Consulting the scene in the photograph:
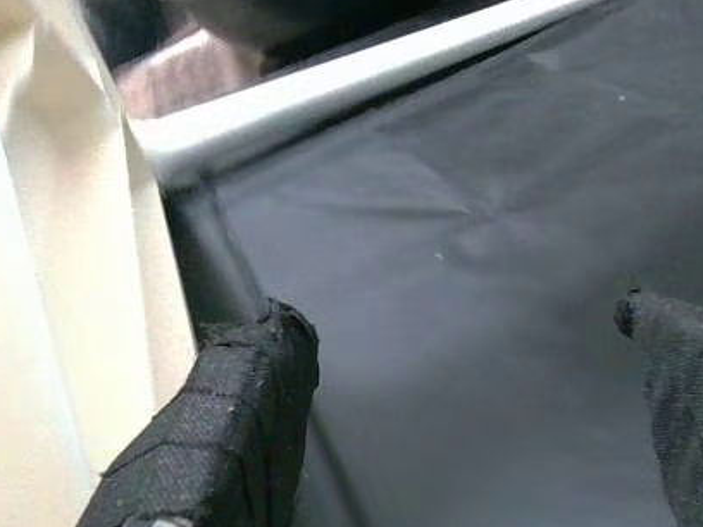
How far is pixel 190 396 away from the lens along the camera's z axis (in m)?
0.075

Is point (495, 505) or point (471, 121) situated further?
point (471, 121)

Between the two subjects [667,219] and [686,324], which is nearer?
[686,324]

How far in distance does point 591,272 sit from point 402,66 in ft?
0.978

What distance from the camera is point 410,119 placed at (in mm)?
478

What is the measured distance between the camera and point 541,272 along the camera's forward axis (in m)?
0.293

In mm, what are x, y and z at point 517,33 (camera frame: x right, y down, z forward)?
(129, -179, 537)

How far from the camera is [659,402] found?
0.294 ft

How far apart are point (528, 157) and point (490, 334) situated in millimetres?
143

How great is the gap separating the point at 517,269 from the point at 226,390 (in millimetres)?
242

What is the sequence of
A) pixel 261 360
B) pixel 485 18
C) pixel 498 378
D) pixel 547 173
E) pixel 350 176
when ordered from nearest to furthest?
pixel 261 360, pixel 498 378, pixel 547 173, pixel 350 176, pixel 485 18

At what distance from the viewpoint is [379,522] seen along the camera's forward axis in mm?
219

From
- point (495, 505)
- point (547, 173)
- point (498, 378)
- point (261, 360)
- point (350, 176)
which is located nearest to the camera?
point (261, 360)

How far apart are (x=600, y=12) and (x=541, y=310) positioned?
341mm

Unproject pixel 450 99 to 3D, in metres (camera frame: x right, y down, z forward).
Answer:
(0.069, -0.114, 0.482)

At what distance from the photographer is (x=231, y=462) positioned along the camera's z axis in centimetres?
6.8

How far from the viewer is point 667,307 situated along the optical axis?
0.296ft

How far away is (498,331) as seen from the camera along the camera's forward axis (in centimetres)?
27.3

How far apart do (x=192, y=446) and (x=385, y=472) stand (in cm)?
17.7

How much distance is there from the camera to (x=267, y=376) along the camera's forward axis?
7.9 centimetres

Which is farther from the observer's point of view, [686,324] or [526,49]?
[526,49]

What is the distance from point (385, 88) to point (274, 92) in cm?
8.2

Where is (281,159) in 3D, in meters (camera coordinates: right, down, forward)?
(-0.047, -0.072, 0.495)
